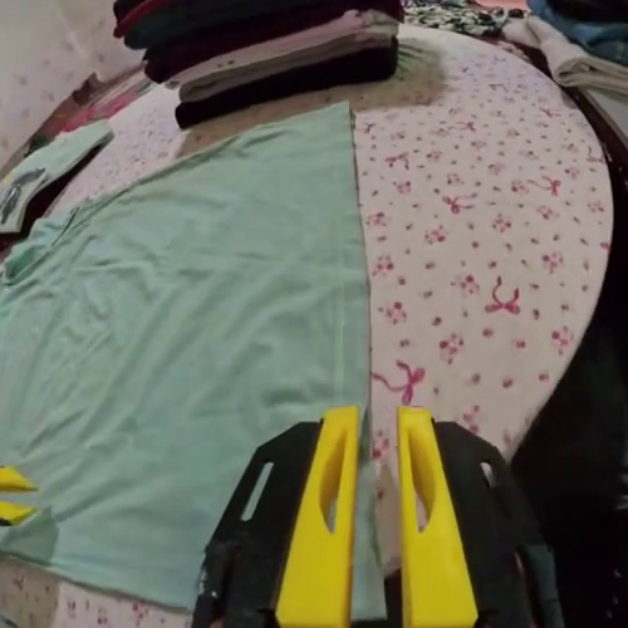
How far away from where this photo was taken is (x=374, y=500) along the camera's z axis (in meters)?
0.180

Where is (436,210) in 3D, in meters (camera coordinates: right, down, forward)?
(0.101, -0.094, 0.294)

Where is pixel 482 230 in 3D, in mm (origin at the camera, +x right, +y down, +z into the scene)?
(133, -74, 269)

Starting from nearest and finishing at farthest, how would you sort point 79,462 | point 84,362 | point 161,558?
point 161,558, point 79,462, point 84,362

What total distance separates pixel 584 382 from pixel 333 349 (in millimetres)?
589

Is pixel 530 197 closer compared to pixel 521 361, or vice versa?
pixel 521 361

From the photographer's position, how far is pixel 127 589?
0.192m

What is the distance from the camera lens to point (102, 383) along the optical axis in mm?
308

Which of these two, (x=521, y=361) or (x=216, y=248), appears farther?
(x=216, y=248)

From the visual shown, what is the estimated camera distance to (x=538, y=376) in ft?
0.625

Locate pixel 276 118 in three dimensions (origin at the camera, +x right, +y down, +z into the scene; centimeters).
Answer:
(-6.1, -28.8, 49.6)

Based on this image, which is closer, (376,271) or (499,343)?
(499,343)

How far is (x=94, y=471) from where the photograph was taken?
10.15 inches

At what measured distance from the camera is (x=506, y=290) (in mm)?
231

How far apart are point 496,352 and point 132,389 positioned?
0.960 feet

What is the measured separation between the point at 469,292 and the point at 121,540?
0.324 meters

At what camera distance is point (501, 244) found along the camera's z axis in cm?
25.6

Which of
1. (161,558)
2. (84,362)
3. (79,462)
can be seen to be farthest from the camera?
(84,362)

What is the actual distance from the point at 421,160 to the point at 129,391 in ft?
1.145

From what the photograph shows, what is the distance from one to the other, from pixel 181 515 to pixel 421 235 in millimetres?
280

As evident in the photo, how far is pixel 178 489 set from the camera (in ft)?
0.732

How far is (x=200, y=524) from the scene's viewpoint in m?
0.204

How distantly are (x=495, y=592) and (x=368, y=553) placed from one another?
0.144 metres
